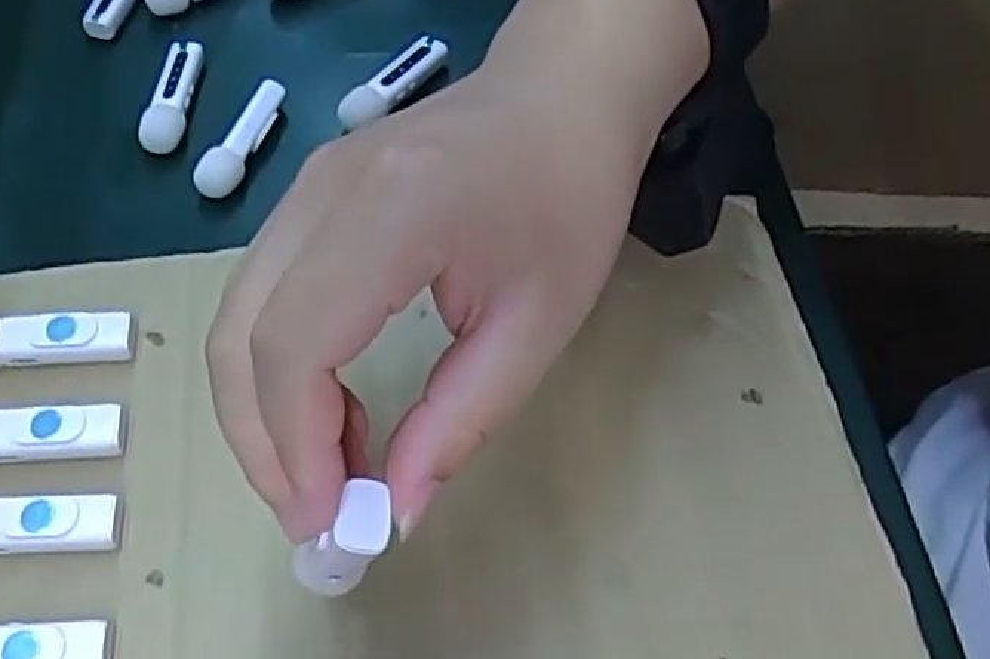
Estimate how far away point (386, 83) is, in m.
0.440
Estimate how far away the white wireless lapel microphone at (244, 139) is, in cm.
43.4
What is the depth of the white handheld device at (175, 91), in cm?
45.4
